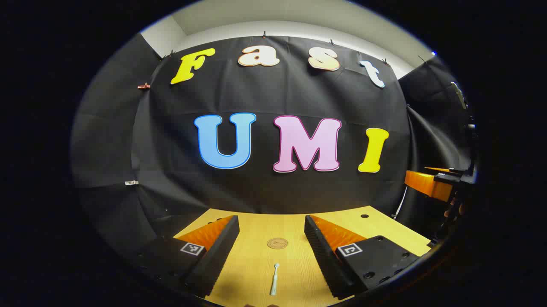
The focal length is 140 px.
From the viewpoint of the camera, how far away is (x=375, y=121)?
0.642 meters

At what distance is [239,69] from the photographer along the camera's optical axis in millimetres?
630

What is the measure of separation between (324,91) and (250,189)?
2.489 feet

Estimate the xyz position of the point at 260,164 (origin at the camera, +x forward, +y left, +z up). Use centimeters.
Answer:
(69.1, 6.5, -5.0)

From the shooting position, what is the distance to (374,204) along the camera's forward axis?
735 millimetres

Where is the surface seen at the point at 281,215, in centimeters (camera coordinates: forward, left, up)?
(77.0, -5.0, -41.9)

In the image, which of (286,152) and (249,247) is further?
(286,152)

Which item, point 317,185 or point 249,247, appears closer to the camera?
point 249,247

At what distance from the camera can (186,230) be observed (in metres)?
0.461

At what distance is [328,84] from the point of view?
2.109ft

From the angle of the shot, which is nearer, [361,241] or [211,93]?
[361,241]

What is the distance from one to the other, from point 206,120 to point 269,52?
0.616 meters

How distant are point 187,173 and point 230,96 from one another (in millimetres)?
537

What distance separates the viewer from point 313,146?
0.681 meters

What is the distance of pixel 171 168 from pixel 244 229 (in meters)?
0.557

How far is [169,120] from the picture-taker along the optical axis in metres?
0.617

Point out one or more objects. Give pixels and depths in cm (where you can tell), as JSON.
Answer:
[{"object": "wooden desktop", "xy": [256, 264]}, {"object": "pale toothbrush", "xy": [274, 279]}, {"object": "small round brown coaster", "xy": [277, 243], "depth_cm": 48.0}]

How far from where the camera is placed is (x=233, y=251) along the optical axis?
395 millimetres
